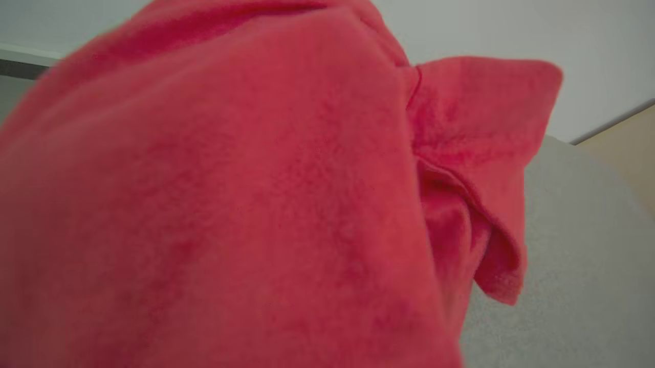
Judging by eye, the point at (566,129) is 0.62 m from the camera.
The actual distance between the point at (504,37) and the point at (404,25) is close to 0.19 m.
Judging by eye, the point at (404,25) is 0.41 m from the camera.
The point at (585,128) is at a depth of 0.62 m.
The distance of the point at (585,128) from the point at (592,71) is about 0.21 m.
A string stretched from the point at (566,129) to the point at (510,46) would measure 0.35 m.
Along the camera's viewing axis, the point at (592,71) is 0.47 m out.
